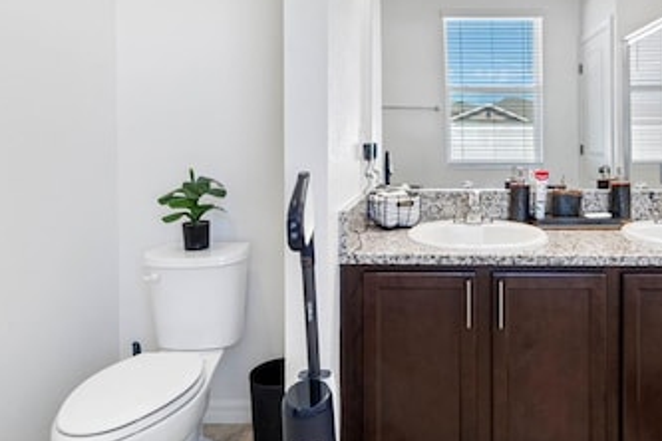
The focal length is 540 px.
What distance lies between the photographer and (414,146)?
2.30 meters

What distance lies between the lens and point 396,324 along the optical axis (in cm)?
175

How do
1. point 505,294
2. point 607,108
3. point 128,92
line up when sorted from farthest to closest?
1. point 128,92
2. point 607,108
3. point 505,294

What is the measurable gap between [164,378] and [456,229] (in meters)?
1.10

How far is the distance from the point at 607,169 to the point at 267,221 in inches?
58.5

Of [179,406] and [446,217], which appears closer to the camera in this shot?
[179,406]

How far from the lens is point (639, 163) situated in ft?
6.95

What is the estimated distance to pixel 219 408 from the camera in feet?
8.60

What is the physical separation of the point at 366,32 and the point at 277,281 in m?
1.15

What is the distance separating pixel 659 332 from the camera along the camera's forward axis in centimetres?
160

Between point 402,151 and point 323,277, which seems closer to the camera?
point 323,277

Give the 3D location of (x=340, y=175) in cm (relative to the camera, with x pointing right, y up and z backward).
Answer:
(4, 16, -186)

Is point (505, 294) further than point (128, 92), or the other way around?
point (128, 92)

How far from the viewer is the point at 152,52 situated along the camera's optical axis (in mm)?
2436

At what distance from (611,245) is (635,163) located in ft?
2.12

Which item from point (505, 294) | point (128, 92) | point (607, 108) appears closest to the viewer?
point (505, 294)

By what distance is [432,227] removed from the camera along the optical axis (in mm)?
2072

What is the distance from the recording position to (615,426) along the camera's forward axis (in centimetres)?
167

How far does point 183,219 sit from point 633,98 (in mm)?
1985

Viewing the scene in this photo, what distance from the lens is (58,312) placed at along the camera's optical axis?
2272mm

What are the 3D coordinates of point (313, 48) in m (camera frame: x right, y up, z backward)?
(-0.05, 0.54, -1.65)

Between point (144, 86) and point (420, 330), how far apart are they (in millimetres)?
1609

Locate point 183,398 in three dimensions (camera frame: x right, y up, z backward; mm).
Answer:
(-422, -521, -1838)
